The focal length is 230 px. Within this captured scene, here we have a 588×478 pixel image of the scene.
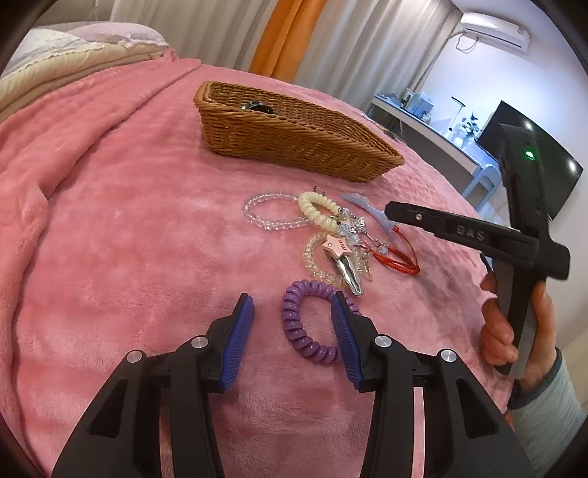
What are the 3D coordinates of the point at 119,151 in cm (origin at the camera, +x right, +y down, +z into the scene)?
(-17.9, -9.5, 16.8)

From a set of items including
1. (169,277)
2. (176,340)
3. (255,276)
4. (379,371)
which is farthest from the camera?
(255,276)

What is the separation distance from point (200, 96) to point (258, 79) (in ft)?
3.191

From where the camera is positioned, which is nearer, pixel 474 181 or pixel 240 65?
pixel 474 181

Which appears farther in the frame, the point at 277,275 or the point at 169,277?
the point at 277,275

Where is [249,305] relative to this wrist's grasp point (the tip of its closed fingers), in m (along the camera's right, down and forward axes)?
(-0.022, -0.003, -0.021)

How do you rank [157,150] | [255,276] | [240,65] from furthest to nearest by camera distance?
[240,65] > [157,150] > [255,276]

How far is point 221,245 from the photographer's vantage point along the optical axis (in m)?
0.143

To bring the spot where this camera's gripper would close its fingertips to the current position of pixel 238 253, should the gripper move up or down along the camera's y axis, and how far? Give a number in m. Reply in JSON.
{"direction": "up", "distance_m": 0.028}

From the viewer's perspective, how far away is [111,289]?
9.0 cm

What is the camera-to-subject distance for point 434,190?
492 mm

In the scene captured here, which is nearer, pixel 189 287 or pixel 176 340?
pixel 176 340

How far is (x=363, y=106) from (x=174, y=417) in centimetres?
258.8

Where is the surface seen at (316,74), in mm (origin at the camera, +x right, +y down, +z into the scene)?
(217, -1571, 1674)

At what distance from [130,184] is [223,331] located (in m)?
0.148

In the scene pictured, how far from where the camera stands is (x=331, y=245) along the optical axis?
170 mm

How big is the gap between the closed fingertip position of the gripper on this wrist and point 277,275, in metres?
0.021

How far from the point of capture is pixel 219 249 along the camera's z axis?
140 millimetres

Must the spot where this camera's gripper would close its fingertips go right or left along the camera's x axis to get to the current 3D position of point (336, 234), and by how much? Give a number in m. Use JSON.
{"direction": "right", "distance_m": 0.035}

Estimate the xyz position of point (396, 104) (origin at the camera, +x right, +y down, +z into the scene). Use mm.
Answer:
(1051, -1426, 1823)

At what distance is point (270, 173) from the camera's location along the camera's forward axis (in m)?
0.232

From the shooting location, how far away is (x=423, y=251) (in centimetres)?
23.8

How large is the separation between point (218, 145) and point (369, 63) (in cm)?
234.7

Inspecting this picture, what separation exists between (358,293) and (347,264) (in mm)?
26

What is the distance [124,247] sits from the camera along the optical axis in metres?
0.110

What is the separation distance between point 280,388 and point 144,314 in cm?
7.6

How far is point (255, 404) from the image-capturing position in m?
0.083
